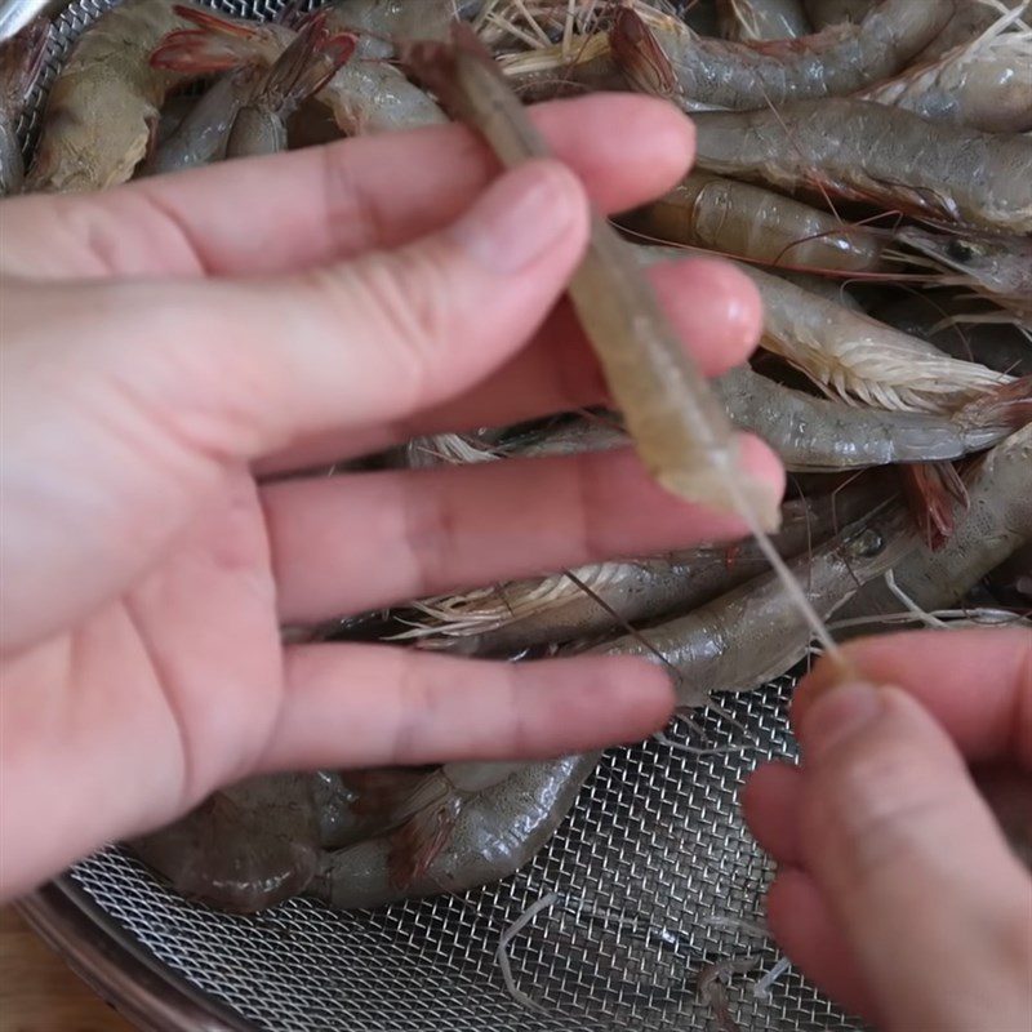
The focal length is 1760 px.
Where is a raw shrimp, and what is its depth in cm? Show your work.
Location: (615, 312)
Edges: (445, 45), (759, 525)
Apparent size = √((759 - 445)² + (525 - 45)²) = 574 px
Real size ≈ 8.0 cm
Depth = focal length · real size / apparent size = 1760 · 8.0 / 574 = 24.5 cm
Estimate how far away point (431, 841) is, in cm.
35.9
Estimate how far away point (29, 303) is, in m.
0.25
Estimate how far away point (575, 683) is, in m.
0.30
